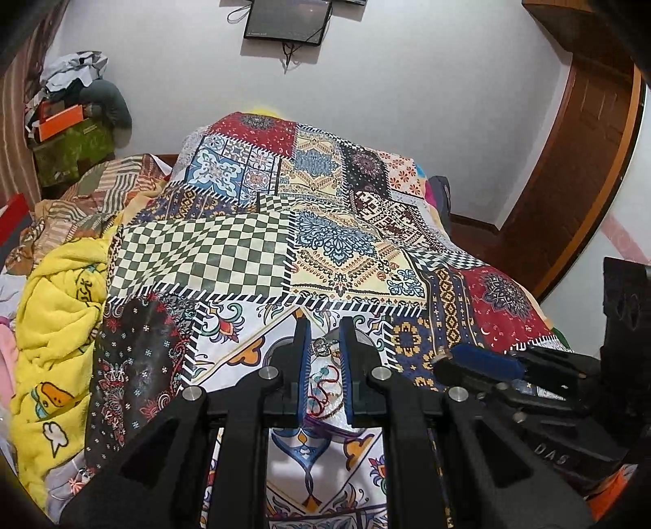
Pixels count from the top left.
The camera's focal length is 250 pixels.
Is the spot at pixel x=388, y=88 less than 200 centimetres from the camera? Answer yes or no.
Yes.
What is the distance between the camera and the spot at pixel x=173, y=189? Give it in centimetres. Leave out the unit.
41.3
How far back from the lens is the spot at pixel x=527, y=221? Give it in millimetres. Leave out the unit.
1550
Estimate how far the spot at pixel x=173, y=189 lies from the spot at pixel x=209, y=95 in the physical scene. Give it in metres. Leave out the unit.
1.064
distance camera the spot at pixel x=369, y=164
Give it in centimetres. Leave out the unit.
70.1
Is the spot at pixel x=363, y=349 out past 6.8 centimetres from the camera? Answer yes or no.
Yes.
